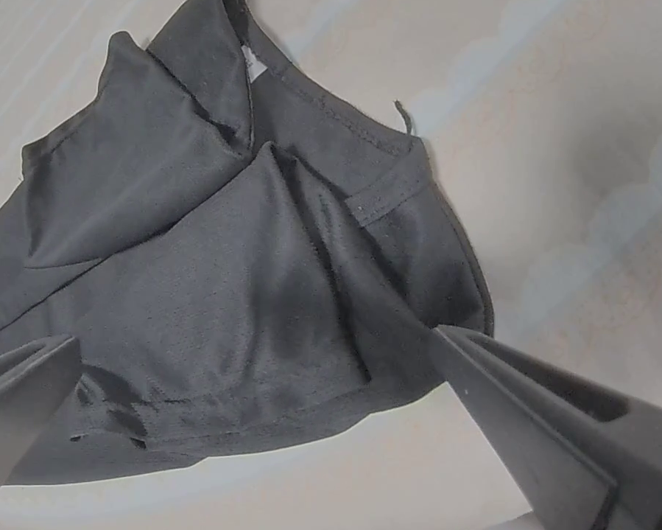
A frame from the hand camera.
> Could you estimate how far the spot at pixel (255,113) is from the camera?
16.5 cm
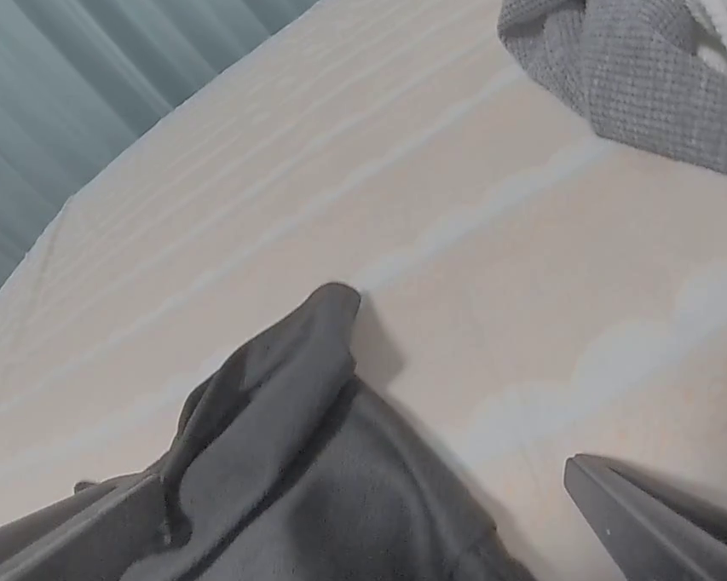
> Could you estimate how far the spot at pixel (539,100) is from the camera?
17.9 cm
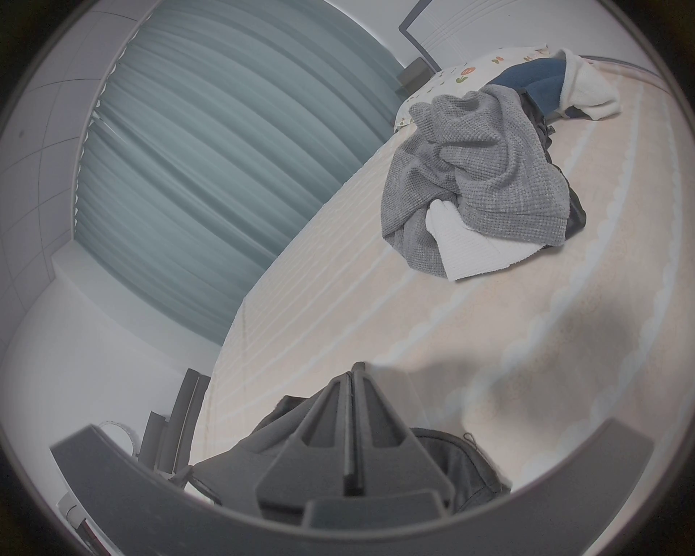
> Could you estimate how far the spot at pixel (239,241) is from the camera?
137.8 cm
